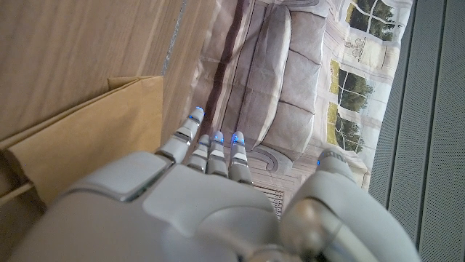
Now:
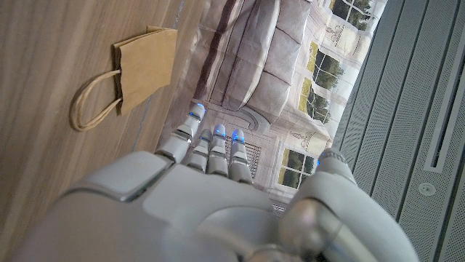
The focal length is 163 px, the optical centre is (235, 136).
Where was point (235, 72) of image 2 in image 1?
[245, 106]
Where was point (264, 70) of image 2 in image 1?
[281, 100]
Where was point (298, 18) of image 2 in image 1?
[314, 36]
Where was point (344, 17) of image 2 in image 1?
[365, 29]
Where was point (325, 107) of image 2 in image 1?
[356, 132]
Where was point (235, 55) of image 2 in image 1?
[244, 86]
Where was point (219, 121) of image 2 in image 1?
hidden
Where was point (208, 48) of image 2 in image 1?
[211, 81]
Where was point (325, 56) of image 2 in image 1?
[347, 74]
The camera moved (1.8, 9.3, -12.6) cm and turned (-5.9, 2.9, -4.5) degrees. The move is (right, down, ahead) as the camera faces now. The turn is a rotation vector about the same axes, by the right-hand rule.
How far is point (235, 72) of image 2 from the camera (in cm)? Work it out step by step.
Match in image 1: (245, 106)
Lens distortion: small, but non-square pixels can throw off triangulation
Depth by eye ~ 65.8 cm
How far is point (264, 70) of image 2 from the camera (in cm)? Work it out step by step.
Match in image 1: (281, 100)
Lens distortion: small, but non-square pixels can throw off triangulation
Depth by eye ~ 67.2 cm
